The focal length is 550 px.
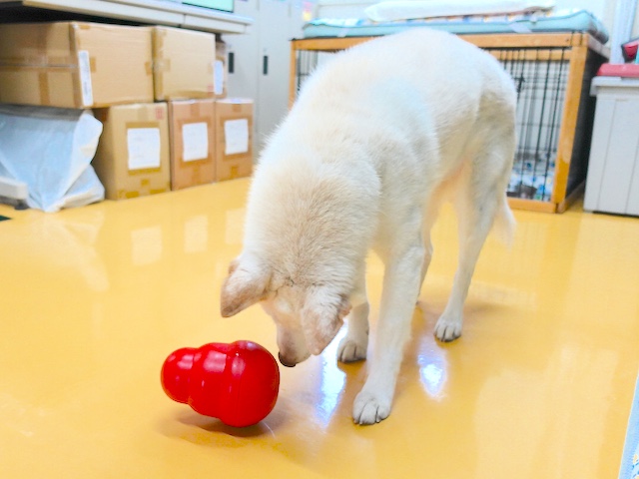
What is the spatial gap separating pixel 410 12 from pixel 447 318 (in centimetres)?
252

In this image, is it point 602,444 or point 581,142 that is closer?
point 602,444

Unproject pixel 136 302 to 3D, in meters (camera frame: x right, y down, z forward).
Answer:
(-0.59, 0.21, 1.79)

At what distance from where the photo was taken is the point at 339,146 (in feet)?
3.76

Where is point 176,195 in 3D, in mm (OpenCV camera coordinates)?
(-864, -268, 3334)

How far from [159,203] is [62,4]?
42.5 inches

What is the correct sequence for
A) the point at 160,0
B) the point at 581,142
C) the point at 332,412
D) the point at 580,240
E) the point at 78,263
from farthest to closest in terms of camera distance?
the point at 581,142 → the point at 160,0 → the point at 580,240 → the point at 78,263 → the point at 332,412

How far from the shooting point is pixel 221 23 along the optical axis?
3.59m

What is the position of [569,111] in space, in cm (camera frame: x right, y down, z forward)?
(141, -72, 312)

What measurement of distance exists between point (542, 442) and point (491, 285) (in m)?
0.98

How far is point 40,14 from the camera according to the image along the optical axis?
10.6ft

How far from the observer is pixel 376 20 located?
3.60 m

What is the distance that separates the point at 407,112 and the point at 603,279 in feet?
4.44

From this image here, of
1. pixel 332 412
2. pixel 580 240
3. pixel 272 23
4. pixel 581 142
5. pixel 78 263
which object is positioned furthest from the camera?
pixel 272 23

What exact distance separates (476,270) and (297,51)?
7.47ft

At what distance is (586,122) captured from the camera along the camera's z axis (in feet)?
12.5

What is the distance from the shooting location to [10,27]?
2932 millimetres

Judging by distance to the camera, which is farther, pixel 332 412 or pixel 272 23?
pixel 272 23

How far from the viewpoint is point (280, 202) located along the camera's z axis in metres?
1.08

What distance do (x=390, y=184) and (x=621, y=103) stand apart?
102 inches

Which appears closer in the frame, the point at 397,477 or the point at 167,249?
the point at 397,477

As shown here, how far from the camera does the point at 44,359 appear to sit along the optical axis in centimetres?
142

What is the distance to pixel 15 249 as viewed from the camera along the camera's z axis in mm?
2217
